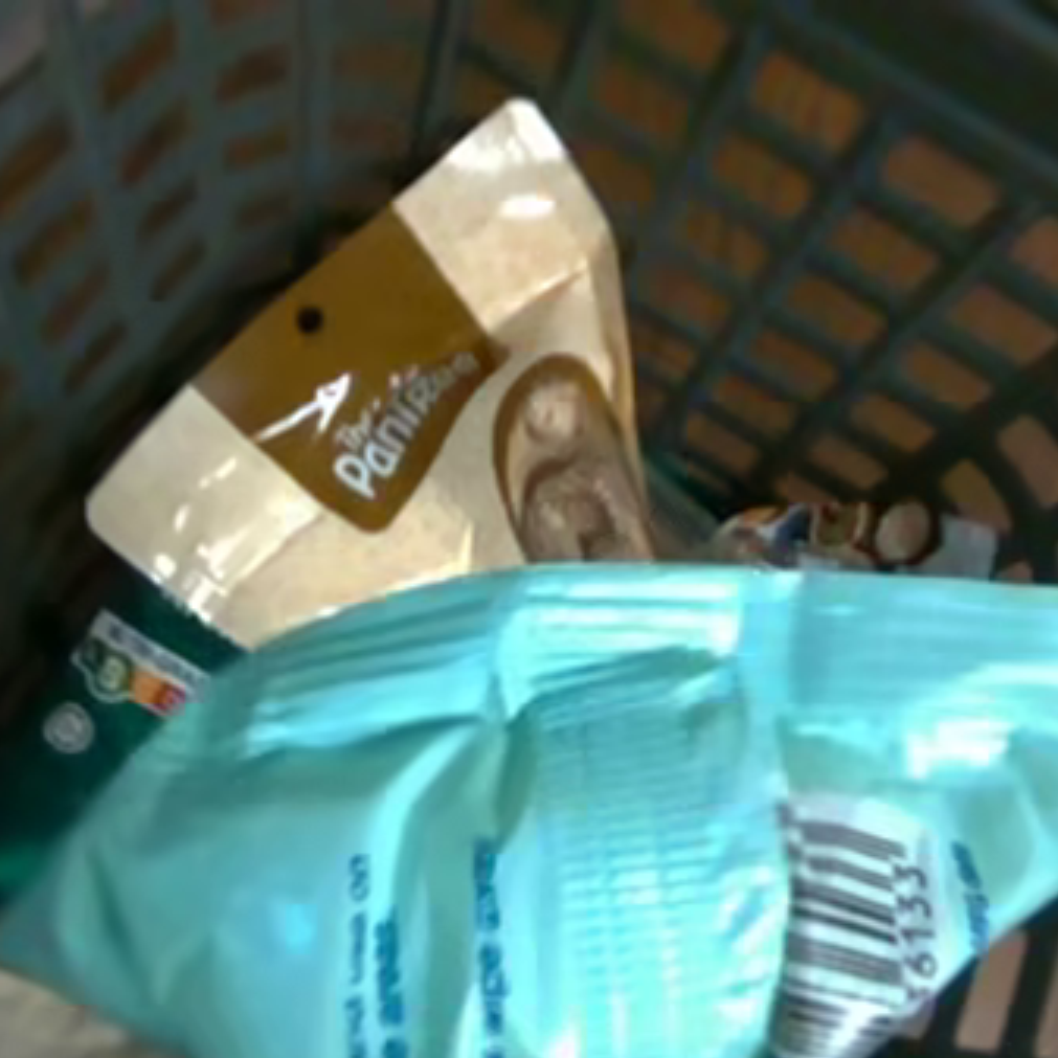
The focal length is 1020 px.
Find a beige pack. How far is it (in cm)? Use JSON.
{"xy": [394, 450], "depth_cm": 27.8}
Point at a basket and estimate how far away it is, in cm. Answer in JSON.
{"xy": [1056, 293], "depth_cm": 24.3}
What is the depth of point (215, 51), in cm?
24.0
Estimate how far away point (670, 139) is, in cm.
25.8
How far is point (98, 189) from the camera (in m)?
0.234
